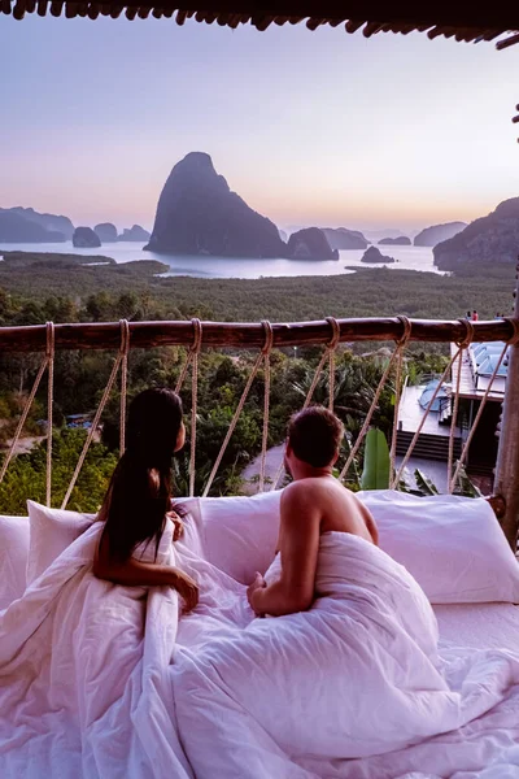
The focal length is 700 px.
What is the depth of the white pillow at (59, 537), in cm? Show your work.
Edges: (28, 500), (28, 585)
Physical span ≈ 15.7 cm
Span in pixels = 585 - 500 = 85 px
Distance = focal length * physical span / span in pixels = 700 * 15.7 / 85 = 129.3 cm
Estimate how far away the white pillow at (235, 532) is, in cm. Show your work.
Edges: (244, 496), (244, 584)
Physical span ≈ 18.3 cm
Span in pixels = 584 - 496 = 88 px
Distance = focal length * physical span / span in pixels = 700 * 18.3 / 88 = 145.6 cm
